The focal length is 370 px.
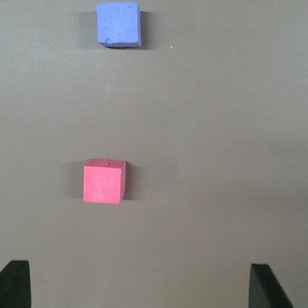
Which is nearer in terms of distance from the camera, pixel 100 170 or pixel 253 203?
pixel 100 170

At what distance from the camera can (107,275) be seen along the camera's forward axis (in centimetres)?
68.7

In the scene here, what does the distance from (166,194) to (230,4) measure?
335mm

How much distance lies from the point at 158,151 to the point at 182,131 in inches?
2.12

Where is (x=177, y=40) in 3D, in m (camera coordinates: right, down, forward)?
(0.039, -0.186, 0.608)

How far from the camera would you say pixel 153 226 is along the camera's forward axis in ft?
2.187

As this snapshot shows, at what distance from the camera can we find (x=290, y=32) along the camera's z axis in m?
0.597

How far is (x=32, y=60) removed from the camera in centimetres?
62.4

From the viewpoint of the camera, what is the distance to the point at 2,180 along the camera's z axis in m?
0.664

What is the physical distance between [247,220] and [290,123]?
0.184 m

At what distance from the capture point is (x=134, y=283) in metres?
0.688

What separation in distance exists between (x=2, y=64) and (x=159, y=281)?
1.536 ft

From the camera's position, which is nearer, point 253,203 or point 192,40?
point 192,40

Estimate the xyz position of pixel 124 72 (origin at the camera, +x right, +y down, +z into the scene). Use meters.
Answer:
(-0.049, -0.136, 0.621)

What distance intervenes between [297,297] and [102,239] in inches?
14.56

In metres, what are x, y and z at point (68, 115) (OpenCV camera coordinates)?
(-0.145, -0.067, 0.638)

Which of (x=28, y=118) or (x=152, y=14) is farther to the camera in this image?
(x=28, y=118)

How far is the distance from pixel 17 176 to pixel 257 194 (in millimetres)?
421

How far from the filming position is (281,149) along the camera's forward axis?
2.072 ft

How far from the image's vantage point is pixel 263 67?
1.998ft

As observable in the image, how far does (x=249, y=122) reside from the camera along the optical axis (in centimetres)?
62.6
